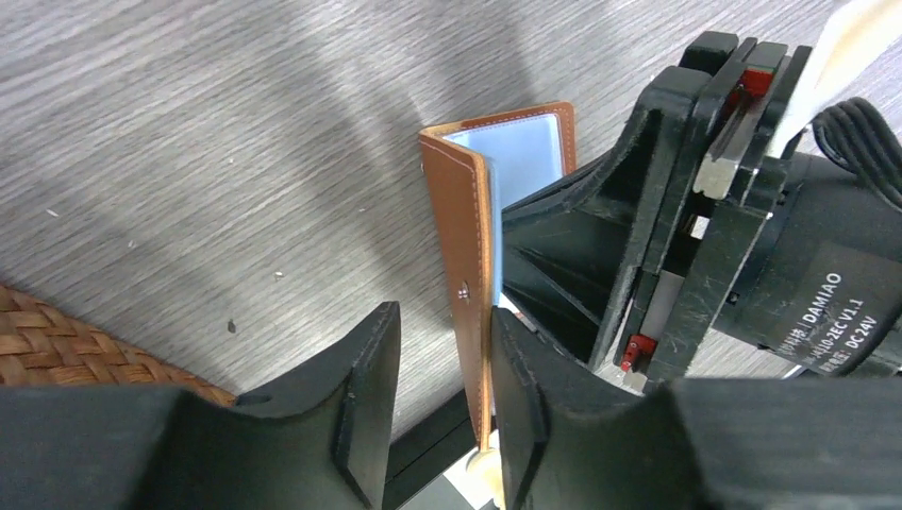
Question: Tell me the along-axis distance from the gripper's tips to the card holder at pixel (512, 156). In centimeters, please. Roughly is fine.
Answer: Around 10 centimeters forward.

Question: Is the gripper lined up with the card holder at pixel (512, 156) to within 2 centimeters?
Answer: nope

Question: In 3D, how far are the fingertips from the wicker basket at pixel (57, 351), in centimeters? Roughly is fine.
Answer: Looks like 12 centimeters.

